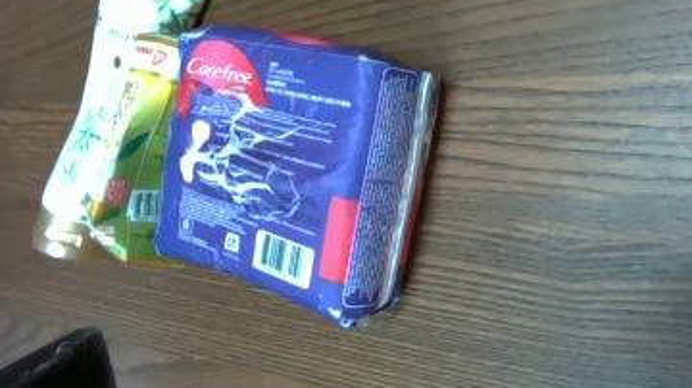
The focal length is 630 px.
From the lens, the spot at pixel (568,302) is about 27.4 cm away.
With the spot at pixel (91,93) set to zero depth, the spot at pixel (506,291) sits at -12.1 cm.
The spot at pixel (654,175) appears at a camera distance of 25.1 cm.
